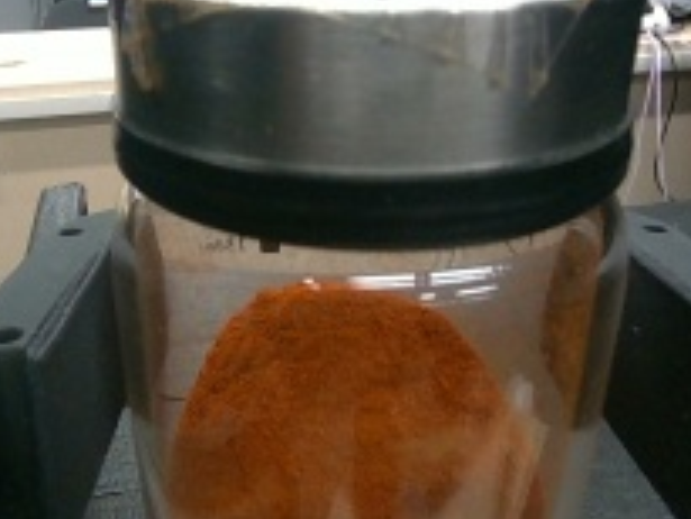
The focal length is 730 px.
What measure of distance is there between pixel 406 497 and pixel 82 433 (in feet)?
0.117

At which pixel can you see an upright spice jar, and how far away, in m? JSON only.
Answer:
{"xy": [365, 288], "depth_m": 0.065}

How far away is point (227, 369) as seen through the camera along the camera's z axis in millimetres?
71

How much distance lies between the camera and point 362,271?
6.4 cm

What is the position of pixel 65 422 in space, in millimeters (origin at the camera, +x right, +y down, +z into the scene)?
(-29, 17, 75)

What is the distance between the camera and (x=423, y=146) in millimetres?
59

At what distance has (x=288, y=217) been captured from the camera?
2.46 inches

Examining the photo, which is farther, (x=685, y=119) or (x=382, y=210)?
(x=685, y=119)

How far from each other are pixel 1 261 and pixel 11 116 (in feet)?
0.991

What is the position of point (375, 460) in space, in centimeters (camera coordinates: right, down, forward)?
(0.3, 1.9, 7.2)

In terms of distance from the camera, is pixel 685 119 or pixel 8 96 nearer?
pixel 8 96

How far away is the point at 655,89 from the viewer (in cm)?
165.9

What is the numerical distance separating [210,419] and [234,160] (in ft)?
0.091

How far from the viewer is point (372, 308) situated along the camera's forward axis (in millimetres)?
66

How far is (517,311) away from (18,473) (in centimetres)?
5.1

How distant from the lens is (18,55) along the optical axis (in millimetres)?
1519

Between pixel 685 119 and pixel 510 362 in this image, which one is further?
pixel 685 119

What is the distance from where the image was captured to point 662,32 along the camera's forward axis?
1707mm
